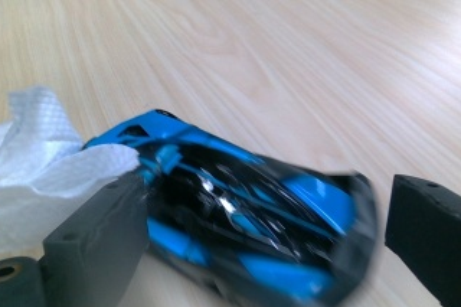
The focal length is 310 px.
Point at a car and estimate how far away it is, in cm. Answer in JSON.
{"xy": [262, 224], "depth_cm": 12.6}
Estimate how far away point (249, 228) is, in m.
0.125
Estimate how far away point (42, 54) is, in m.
0.256
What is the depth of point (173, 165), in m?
0.138
